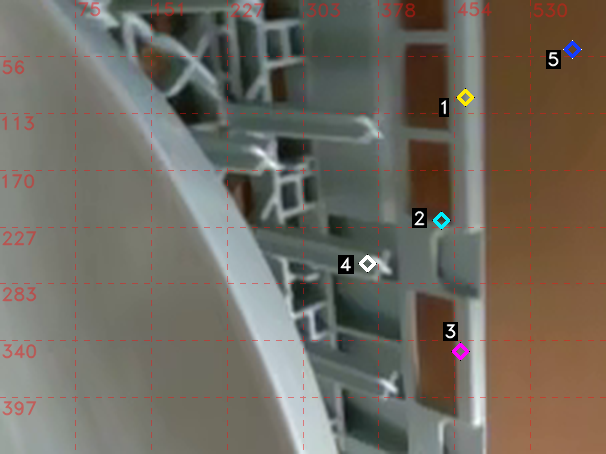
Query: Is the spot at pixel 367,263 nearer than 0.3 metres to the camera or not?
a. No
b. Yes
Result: a.
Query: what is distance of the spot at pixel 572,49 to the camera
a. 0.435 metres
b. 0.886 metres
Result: a.
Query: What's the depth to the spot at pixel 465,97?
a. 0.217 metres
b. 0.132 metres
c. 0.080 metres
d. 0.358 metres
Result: d.
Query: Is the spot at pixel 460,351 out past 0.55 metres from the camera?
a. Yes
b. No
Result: b.
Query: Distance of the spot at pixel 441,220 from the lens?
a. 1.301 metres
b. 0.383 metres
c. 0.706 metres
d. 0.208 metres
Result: b.
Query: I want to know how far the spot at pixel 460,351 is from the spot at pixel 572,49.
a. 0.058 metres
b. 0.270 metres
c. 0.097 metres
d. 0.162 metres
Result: d.
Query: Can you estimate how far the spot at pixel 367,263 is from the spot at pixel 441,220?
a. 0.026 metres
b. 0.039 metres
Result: b.
